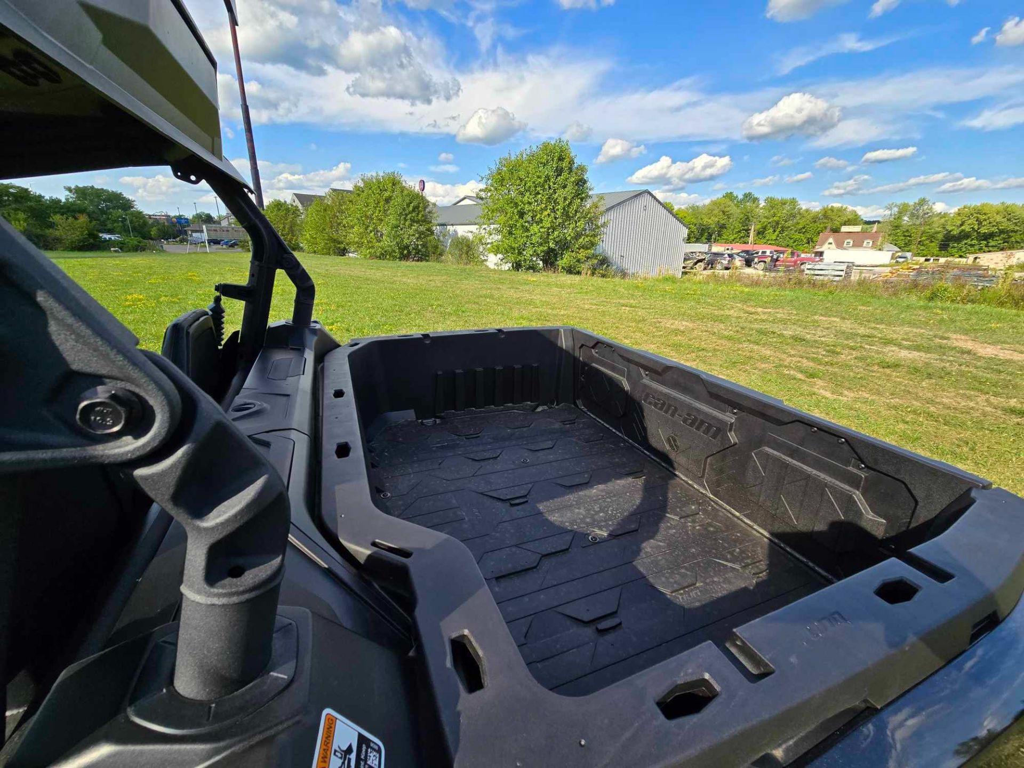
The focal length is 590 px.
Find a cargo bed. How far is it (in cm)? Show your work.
Location: (581, 540)
Opposite edges: (372, 441), (753, 617)
Apparent span = √((753 − 372)² + (617 − 441)²) = 420 px
True span ≈ 105.0 cm
Distance from the camera = focal length × true span ÷ apparent span = 590 × 105.0 ÷ 420 = 147.5 cm
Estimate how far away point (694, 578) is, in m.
1.44
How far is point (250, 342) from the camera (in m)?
1.52
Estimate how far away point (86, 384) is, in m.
1.22
